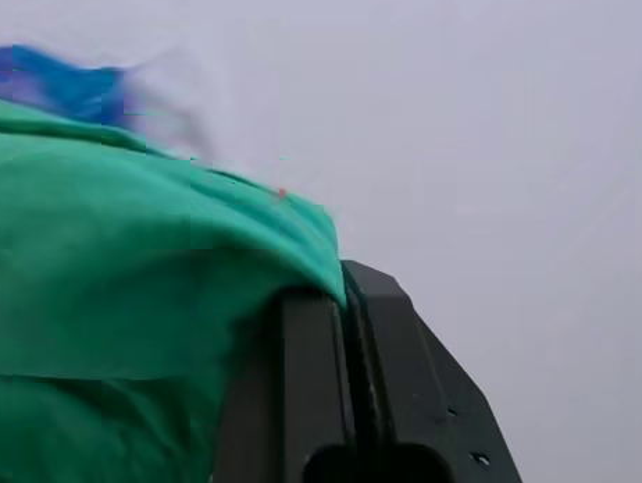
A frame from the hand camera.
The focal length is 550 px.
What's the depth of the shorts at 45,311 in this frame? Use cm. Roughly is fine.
8 centimeters
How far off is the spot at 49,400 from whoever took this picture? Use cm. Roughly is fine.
11 centimeters
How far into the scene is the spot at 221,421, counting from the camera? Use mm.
63 millimeters
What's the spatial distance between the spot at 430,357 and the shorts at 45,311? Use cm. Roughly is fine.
6 centimeters
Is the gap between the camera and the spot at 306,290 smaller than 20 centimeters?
Yes
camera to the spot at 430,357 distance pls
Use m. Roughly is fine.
0.07 meters
